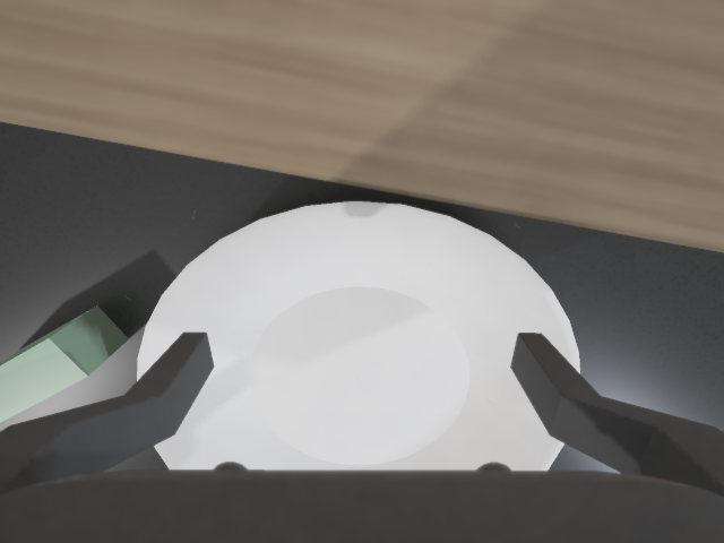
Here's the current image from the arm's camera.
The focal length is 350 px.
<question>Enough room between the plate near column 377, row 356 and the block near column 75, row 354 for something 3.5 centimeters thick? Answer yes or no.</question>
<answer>no</answer>
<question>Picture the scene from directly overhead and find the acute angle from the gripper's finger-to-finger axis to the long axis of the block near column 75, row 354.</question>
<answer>~29 deg</answer>
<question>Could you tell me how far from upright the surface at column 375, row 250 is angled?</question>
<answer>~59 deg</answer>
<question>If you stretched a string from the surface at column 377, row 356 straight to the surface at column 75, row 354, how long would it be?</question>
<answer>~12.7 centimeters</answer>
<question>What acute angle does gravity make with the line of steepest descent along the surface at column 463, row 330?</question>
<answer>~68 deg</answer>
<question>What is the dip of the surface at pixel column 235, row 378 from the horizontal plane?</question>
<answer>~23 deg</answer>
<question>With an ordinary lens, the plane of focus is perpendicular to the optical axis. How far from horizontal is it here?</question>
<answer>~22 deg</answer>
